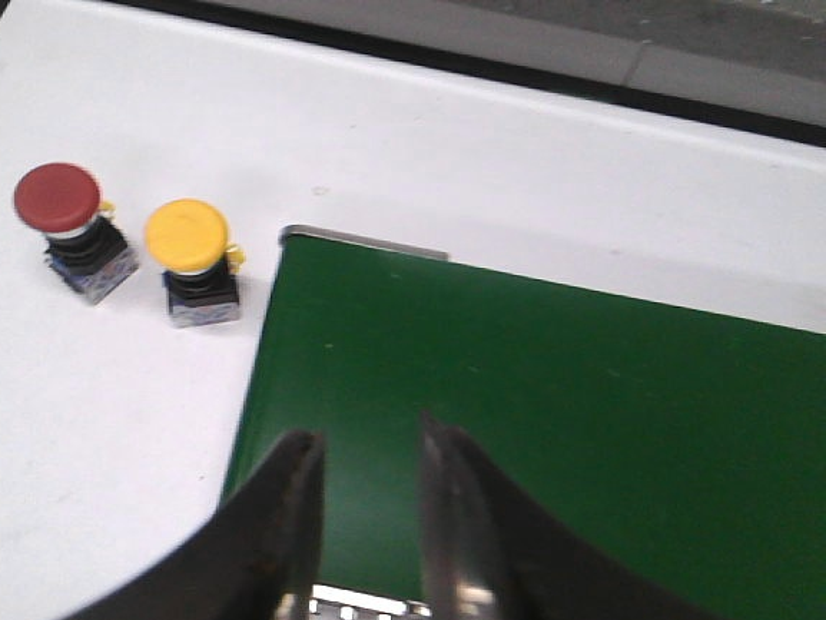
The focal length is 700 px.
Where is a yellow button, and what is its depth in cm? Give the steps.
Position in the image: (185, 232)
Opposite edges: (146, 235), (226, 235)
Apparent size = 226 - 146 = 80 px
True size ≈ 3.6 cm
Depth = focal length × true size / apparent size = 700 × 3.6 / 80 = 31.5 cm
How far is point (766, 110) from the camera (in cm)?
47.1
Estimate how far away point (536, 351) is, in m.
0.32
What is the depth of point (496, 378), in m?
0.31
